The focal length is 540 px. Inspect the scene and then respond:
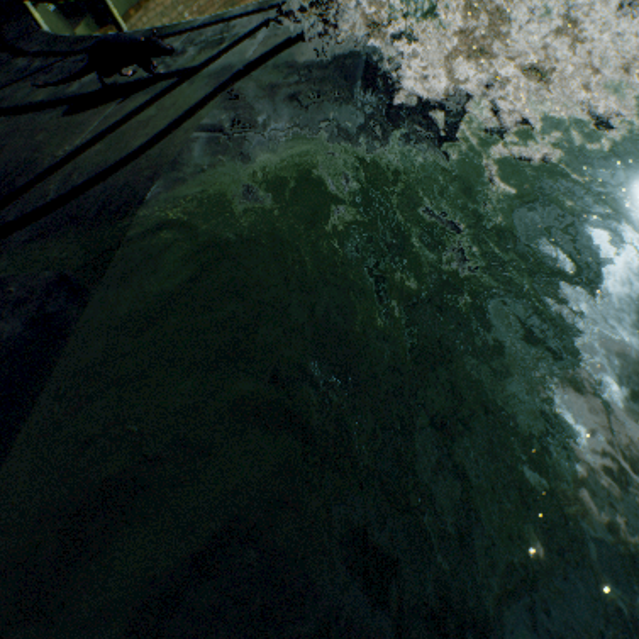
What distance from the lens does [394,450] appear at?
1.09 metres

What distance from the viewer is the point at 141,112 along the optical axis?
7.11ft

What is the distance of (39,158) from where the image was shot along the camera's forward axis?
2.23 metres

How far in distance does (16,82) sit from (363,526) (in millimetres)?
3436

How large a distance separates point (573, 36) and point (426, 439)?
205 centimetres

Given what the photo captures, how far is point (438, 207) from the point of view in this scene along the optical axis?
58.0 inches

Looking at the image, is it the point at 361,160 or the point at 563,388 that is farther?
the point at 361,160

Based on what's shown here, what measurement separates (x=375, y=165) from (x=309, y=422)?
102 cm

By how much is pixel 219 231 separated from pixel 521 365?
874mm

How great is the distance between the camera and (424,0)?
30.3 ft

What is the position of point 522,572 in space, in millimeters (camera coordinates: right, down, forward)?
(320, 387, 888)

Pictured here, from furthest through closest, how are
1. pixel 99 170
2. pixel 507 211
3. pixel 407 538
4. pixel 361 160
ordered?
1. pixel 99 170
2. pixel 361 160
3. pixel 507 211
4. pixel 407 538

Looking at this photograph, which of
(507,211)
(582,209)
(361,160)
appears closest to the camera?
(582,209)

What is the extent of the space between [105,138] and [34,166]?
0.32 metres

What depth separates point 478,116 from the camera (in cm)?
179

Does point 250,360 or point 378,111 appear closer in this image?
point 250,360

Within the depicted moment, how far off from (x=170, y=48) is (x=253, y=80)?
547 millimetres

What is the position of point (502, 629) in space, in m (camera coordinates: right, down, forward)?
(0.27, 0.45, 0.86)

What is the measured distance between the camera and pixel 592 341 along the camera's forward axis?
1.07m

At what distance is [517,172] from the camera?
1444mm

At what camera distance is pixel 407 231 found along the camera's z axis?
1.46 metres

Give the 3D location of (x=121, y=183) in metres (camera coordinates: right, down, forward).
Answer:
(-0.66, -0.46, 1.81)

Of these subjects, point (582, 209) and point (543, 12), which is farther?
point (543, 12)
